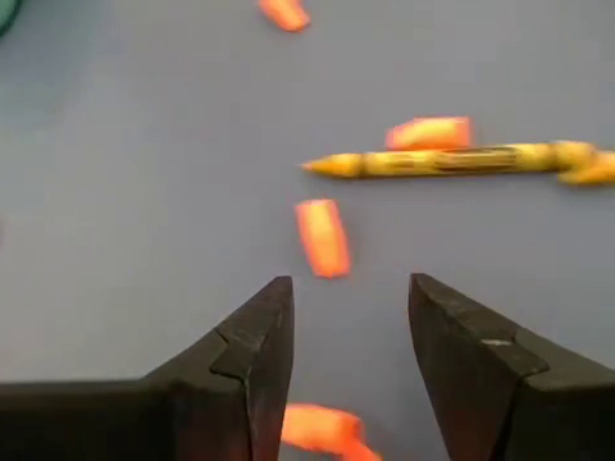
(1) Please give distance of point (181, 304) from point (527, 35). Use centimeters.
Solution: 16.7
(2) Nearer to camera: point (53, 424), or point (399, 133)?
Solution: point (53, 424)
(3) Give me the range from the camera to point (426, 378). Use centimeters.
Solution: 9.3
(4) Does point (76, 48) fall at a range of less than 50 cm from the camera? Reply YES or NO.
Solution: YES
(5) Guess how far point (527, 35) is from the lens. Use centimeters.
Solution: 16.2
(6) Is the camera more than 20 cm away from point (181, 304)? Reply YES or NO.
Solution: NO
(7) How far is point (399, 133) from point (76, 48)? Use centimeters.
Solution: 20.2
